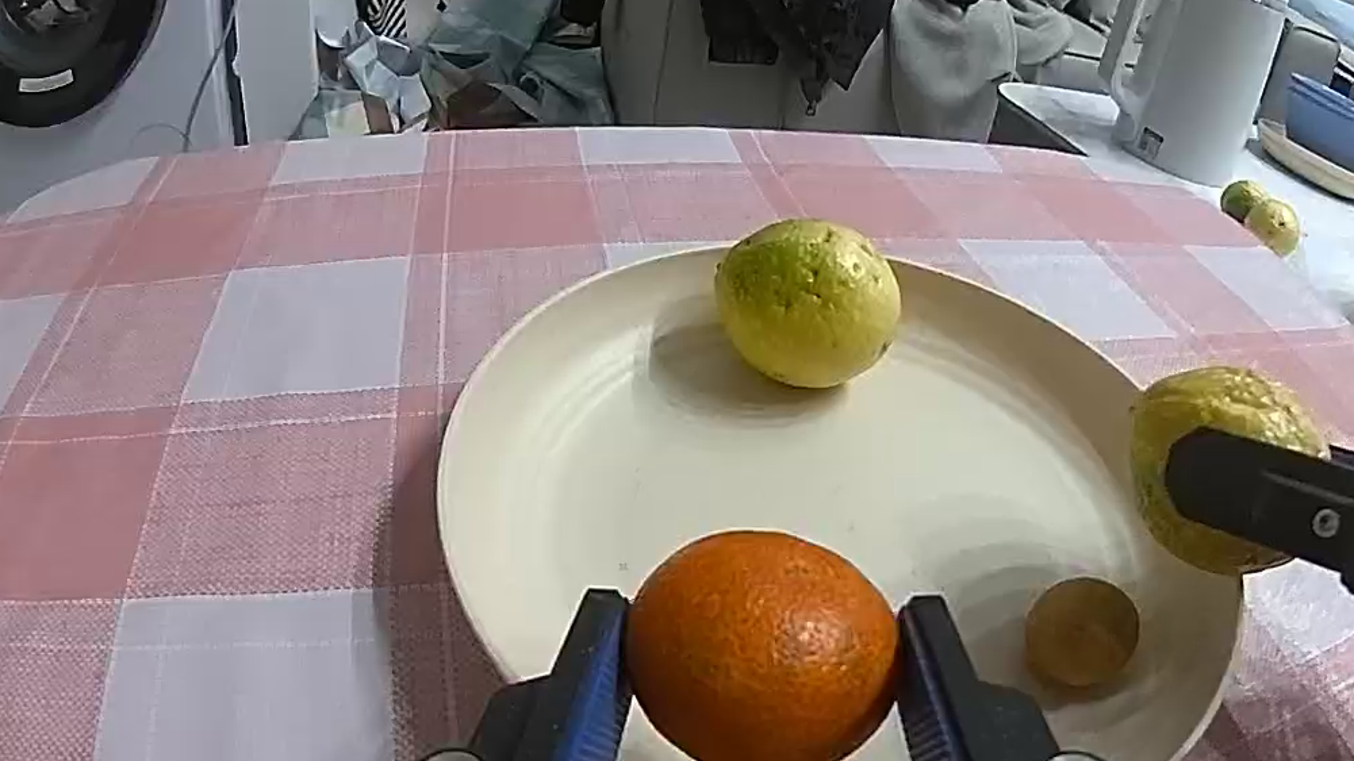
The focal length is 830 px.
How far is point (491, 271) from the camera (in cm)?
28.6
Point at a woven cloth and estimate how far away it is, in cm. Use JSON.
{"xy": [106, 561], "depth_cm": 16.3}
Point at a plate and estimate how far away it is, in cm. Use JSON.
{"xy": [970, 469], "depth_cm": 23.1}
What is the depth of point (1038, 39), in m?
1.177
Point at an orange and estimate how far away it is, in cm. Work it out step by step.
Pixel: (759, 640)
Endpoints: (626, 656), (896, 656)
Size in the image = 896 − 626 = 270 px
Physical size ≈ 3.7 cm
Depth = focal length × physical size ÷ size in the image = 830 × 3.7 ÷ 270 = 11.4 cm
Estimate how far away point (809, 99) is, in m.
1.084
